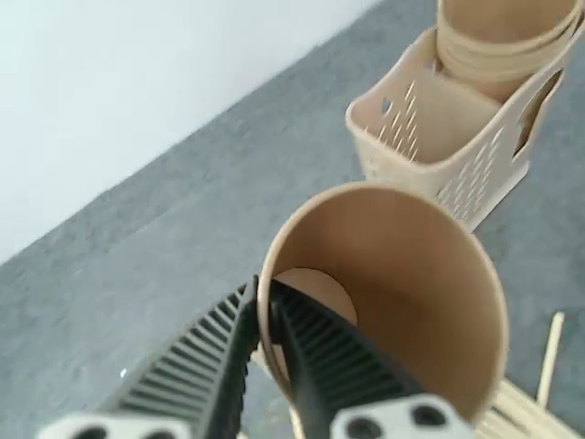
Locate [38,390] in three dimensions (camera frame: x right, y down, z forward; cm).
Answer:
(-25.6, 17.2, 41.9)

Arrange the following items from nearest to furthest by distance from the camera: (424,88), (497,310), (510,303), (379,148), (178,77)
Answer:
1. (497,310)
2. (379,148)
3. (424,88)
4. (510,303)
5. (178,77)

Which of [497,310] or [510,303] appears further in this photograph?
[510,303]

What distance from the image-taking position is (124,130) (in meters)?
0.482

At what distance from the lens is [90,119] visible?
0.452 metres

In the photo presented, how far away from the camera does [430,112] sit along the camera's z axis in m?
0.309

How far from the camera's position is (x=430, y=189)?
243 mm

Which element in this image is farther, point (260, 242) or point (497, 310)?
point (260, 242)

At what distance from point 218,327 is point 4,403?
1.486 feet

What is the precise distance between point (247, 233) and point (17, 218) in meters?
0.284

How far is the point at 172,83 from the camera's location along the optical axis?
471 millimetres

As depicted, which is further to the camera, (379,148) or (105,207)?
(105,207)

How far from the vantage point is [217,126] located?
52.0cm

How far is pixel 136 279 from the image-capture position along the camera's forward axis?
1.468 feet

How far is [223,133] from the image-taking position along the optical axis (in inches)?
20.12

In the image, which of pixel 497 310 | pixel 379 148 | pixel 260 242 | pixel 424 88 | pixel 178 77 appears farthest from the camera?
pixel 178 77

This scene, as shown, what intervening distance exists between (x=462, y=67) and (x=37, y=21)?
1.174ft

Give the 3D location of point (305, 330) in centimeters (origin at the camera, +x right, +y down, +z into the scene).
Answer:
(0.4, 2.8, 10.5)

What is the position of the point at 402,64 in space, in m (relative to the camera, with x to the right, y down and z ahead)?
(0.071, -0.099, 0.263)

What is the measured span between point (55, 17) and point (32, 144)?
0.455ft

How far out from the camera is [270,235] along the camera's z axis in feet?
1.389

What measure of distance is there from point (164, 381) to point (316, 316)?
0.042 meters

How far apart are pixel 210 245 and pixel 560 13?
1.144 ft
